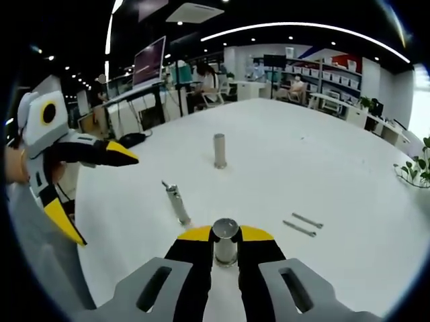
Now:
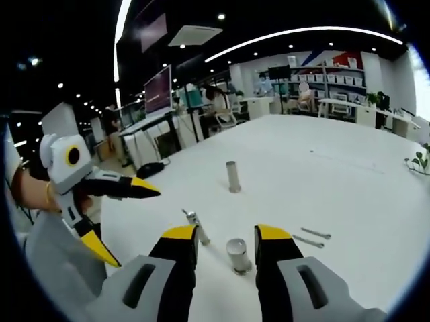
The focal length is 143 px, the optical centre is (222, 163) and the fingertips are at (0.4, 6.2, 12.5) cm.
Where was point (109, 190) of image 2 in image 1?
[83, 156]
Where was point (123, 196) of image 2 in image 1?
[97, 163]
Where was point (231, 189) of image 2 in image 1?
[216, 165]
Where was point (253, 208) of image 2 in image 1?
[239, 187]
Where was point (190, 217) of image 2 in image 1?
[170, 190]
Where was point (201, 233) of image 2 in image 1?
[182, 209]
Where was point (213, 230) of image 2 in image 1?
[195, 207]
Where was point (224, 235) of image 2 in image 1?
[208, 214]
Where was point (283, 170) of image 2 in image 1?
[273, 151]
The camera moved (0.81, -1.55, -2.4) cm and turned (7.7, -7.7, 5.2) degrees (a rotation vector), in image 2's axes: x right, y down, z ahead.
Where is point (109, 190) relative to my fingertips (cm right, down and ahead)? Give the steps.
Match in image 1: (83, 156)
Lens distortion: too large to triangulate
Depth ≈ 16.3 cm
Right of the camera ≈ -16.9 cm
Down from the camera ≈ 4.1 cm
Offset = (right, down, depth) − fingertips = (-16.9, 4.1, 16.3) − (0.4, 6.2, 12.5) = (-17.3, -2.1, 3.8) cm
Between the fingers? no
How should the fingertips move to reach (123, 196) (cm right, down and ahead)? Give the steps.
Match in image 1: (97, 163)
Lens distortion: too large to triangulate
Depth ≈ 17.4 cm
Right of the camera ≈ -15.0 cm
Down from the camera ≈ 5.0 cm
Offset = (right, down, depth) − fingertips = (-15.0, 5.0, 17.4) − (0.4, 6.2, 12.5) = (-15.4, -1.2, 4.9) cm
Between the fingers? no
